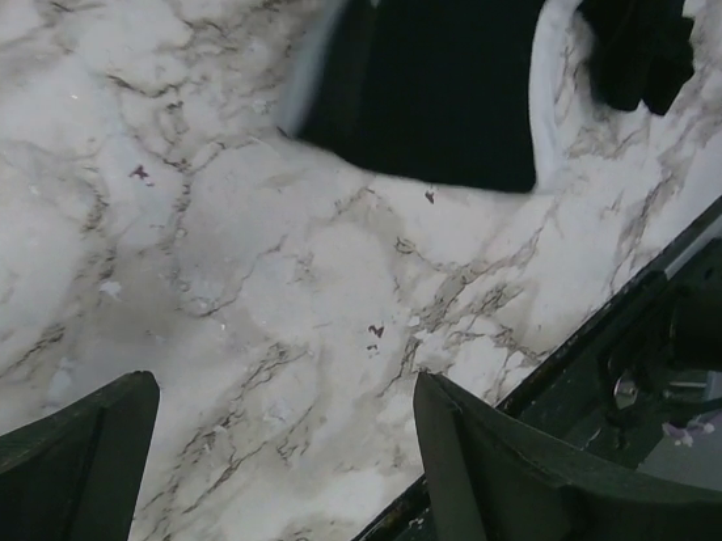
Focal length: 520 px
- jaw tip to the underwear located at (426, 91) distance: 7.2 in.
